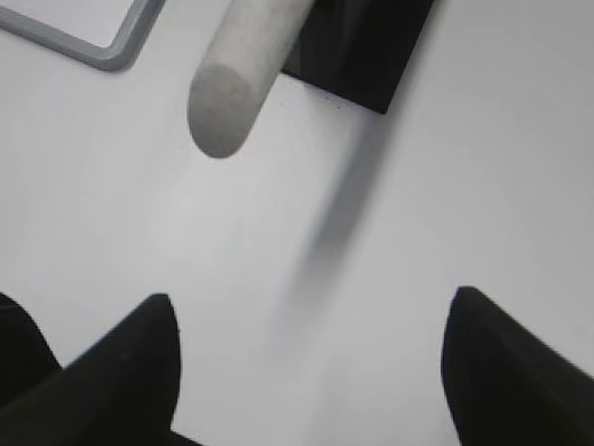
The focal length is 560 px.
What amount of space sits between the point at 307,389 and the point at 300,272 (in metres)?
0.056

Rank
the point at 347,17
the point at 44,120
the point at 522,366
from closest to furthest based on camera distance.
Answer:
the point at 522,366
the point at 347,17
the point at 44,120

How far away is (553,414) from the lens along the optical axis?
7.4 centimetres

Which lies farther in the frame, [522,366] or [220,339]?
[220,339]

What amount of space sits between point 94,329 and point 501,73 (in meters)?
0.244

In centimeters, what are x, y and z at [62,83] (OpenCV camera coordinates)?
(-12.2, -7.3, 29.9)

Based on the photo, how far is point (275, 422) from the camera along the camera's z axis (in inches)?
10.49

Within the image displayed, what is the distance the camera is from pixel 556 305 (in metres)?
0.274

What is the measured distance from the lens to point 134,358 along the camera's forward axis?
0.093m

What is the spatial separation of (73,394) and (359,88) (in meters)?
0.239

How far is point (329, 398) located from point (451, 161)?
0.439ft

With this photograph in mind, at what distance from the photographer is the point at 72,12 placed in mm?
300

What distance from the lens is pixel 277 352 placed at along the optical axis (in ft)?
0.894

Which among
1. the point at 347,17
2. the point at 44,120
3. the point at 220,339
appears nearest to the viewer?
the point at 347,17

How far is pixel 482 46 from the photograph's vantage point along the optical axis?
0.977 feet

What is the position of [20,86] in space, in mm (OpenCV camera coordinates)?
(-143, -71, 299)

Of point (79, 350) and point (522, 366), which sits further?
point (79, 350)

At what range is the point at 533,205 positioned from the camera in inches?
11.12

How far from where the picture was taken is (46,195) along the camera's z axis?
0.289 m

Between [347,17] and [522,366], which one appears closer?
[522,366]

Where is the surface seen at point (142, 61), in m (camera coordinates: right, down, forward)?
(-0.081, -0.085, 0.301)

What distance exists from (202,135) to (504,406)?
0.308ft
